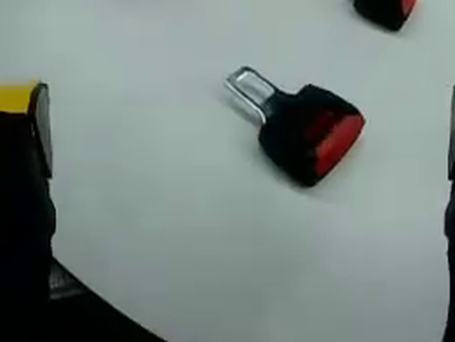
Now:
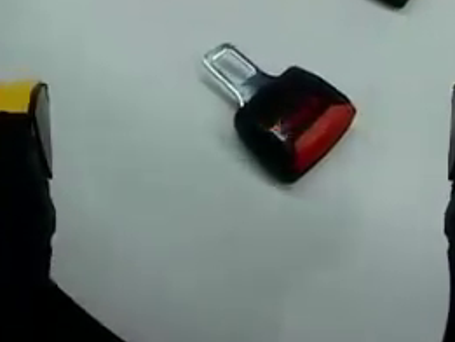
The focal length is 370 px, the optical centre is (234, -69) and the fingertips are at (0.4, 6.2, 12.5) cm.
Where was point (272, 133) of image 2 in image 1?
[293, 145]
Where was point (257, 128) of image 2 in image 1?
[279, 141]
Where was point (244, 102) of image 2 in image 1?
[267, 118]
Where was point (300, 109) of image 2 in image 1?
[318, 122]
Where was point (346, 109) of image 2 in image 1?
[357, 120]
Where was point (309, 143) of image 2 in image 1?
[325, 153]
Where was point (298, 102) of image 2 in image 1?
[316, 116]
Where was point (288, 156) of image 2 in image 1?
[307, 164]
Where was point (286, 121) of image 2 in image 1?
[305, 134]
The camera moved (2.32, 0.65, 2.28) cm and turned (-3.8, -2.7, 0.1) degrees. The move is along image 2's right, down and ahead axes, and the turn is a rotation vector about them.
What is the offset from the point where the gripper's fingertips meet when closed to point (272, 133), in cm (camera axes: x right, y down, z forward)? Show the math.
Same point in image 1: (293, 145)
Lens distortion: too large to triangulate
Depth by eye ≈ 16.3 cm
Right of the camera ≈ 1.9 cm
Down from the camera ≈ 10.0 cm
From the fingertips = (right, down, depth) − fingertips = (1.9, 10.0, 16.3) − (0.4, 6.2, 12.5) = (1.5, 3.8, 3.8) cm
Is that point where the fingertips would close? no
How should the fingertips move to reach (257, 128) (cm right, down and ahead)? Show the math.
Same point in image 1: (279, 141)
Lens distortion: too large to triangulate
Depth by eye ≈ 16.9 cm
Right of the camera ≈ 1.1 cm
Down from the camera ≈ 10.0 cm
From the fingertips = (right, down, depth) − fingertips = (1.1, 10.0, 16.9) − (0.4, 6.2, 12.5) = (0.7, 3.8, 4.4) cm
Is that point where the fingertips would close? no
